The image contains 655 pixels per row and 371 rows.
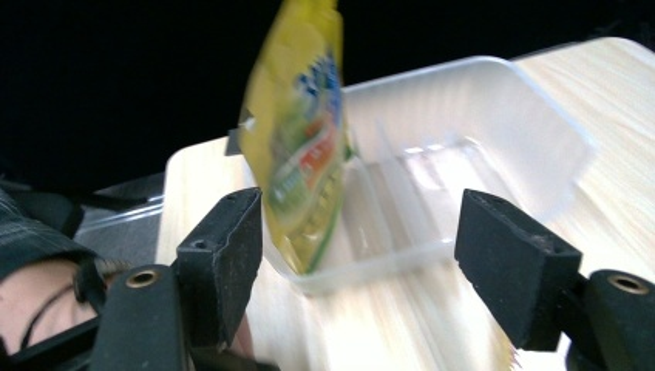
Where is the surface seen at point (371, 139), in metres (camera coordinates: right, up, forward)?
(0.046, 0.047, 0.338)

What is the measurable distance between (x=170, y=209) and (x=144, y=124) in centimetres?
68.3

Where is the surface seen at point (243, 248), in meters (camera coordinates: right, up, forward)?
(-0.019, -0.014, 0.078)

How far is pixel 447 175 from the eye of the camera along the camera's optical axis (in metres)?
0.333

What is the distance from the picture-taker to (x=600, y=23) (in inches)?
39.84

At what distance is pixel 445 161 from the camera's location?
344 mm

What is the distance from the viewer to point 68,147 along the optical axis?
94.3 cm

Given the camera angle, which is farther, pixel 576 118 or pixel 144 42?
pixel 144 42

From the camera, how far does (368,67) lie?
920 mm

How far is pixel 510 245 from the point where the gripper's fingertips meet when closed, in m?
0.049

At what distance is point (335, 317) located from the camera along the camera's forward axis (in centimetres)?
26.5

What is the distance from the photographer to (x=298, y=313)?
27.2 centimetres

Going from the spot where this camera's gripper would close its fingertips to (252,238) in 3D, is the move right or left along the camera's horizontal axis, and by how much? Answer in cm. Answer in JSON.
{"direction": "left", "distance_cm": 2.8}

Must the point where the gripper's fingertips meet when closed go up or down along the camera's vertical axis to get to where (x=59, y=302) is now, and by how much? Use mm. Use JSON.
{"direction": "down", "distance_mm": 56}

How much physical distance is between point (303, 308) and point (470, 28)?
0.919m

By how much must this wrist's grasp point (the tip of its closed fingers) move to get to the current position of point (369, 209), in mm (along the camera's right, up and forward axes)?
(33, -14, 211)

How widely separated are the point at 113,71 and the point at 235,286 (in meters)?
0.927

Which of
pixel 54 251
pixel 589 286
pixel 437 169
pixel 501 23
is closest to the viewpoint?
pixel 589 286

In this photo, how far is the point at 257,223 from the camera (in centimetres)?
8.9

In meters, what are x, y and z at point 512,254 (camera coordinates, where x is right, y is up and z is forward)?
(0.042, -0.015, 0.076)

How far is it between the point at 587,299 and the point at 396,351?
0.678 ft

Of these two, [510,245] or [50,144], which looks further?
[50,144]

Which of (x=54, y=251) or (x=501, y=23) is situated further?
(x=501, y=23)

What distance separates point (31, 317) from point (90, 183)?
105.4cm

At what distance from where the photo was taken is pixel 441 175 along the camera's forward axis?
33.4 cm

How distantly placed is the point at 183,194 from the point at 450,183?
0.285 m

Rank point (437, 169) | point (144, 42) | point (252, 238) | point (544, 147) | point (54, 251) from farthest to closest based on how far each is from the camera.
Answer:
point (144, 42)
point (437, 169)
point (544, 147)
point (54, 251)
point (252, 238)
